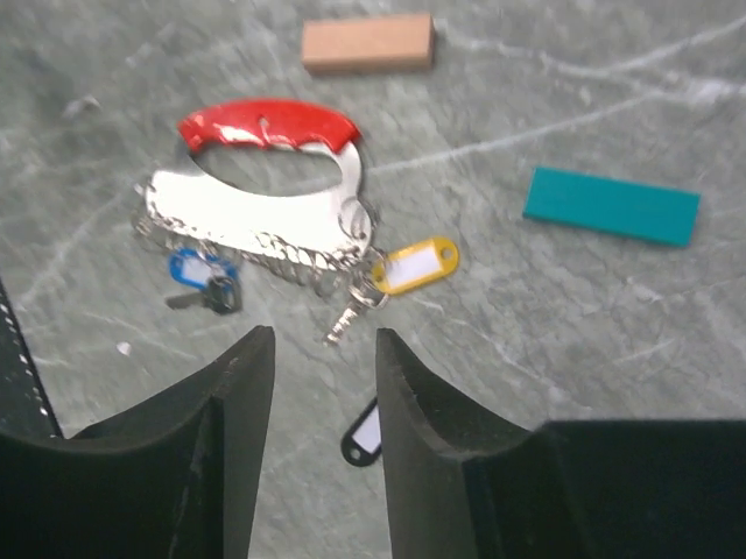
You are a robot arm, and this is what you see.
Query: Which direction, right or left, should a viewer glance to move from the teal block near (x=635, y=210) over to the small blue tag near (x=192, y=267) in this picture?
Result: left
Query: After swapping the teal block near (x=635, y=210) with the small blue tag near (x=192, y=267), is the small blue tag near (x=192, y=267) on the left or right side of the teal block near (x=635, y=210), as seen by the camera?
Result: right
